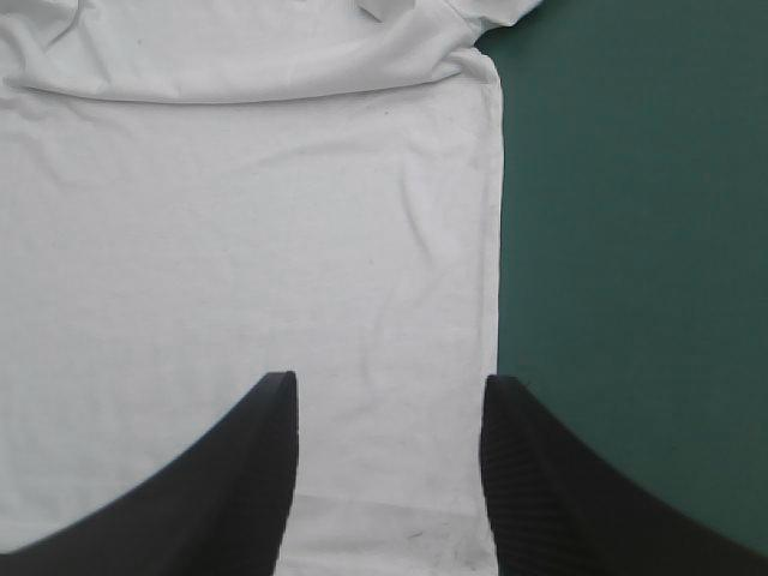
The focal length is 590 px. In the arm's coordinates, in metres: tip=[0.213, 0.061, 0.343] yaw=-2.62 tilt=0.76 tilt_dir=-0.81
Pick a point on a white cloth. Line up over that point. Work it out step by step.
White cloth: at (241, 240)
Where the gripper would land: (475, 466)
Error right in the picture ≈ -0.167 m
Error up in the picture ≈ 0.159 m
Picture right, in the arm's axes = (cos(yaw), sin(yaw)) = (cos(-2.62), sin(-2.62)) = (-0.867, -0.498)
Picture up, in the arm's axes = (-sin(yaw), cos(yaw)) = (0.498, -0.867)
Move = error right × picture right + error up × picture up = -0.167 × (-0.867, -0.498) + 0.159 × (0.498, -0.867) = (0.224, -0.055) m
Goal = tip + move = (0.213, 0.061) + (0.224, -0.055) = (0.437, 0.006) m
Distance to move = √(0.224² + (-0.055)²) = 0.231 m
Already lined up (within 0.02 m)? 0.231 ≥ 0.02, so no
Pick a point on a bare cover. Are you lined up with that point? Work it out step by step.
Bare cover: at (636, 240)
Where the gripper would land: (475, 466)
Error right in the picture ≈ 0.109 m
Error up in the picture ≈ 0.140 m
Picture right, in the arm's axes = (cos(yaw), sin(yaw)) = (cos(-2.62), sin(-2.62)) = (-0.867, -0.498)
Picture up, in the arm's axes = (-sin(yaw), cos(yaw)) = (0.498, -0.867)
Move = error right × picture right + error up × picture up = 0.109 × (-0.867, -0.498) + 0.140 × (0.498, -0.867) = (-0.025, -0.176) m
Goal = tip + move = (0.213, 0.061) + (-0.025, -0.176) = (0.188, -0.115) m
Distance to move = √((-0.025)² + (-0.176)²) = 0.178 m
Lined up (within 0.02 m)? 0.178 ≥ 0.02, so no
